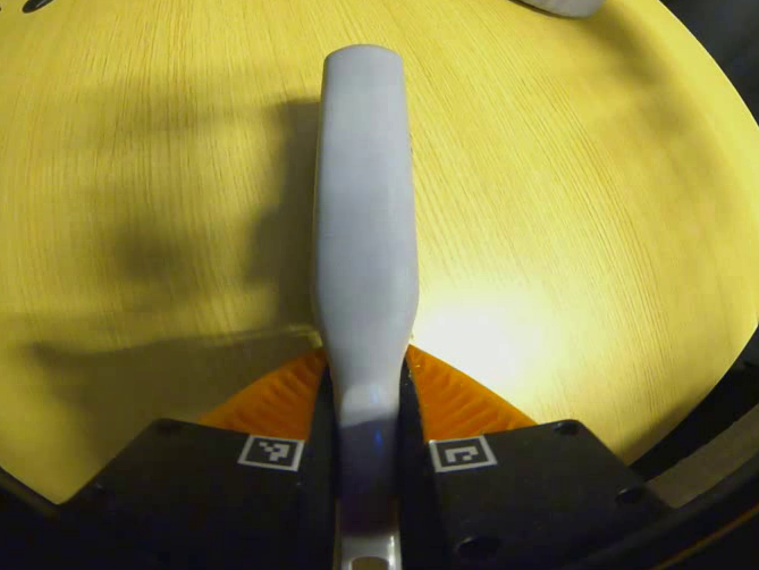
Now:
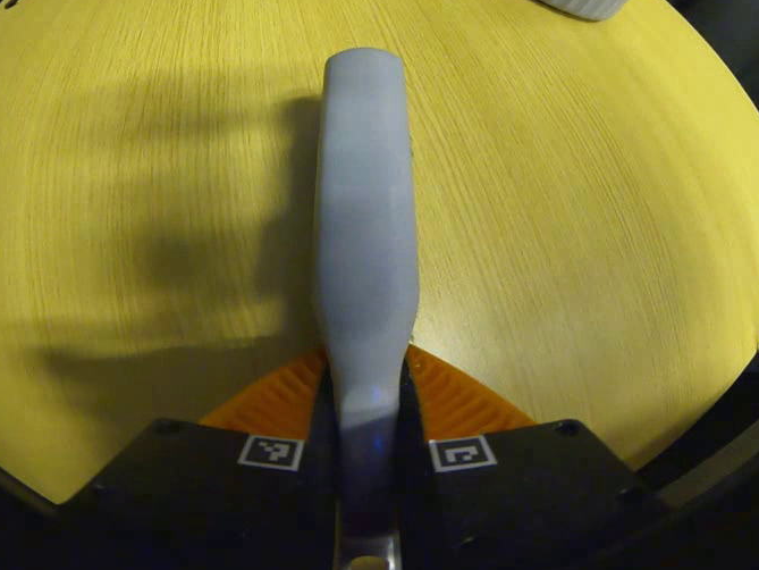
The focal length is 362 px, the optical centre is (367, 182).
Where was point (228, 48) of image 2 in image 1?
[198, 62]
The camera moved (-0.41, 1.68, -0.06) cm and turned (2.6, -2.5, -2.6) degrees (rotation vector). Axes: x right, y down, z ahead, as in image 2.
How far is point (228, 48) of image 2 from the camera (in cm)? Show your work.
Same point in image 1: (198, 62)
Lens distortion: too large to triangulate
Depth by eye ≈ 20.4 cm
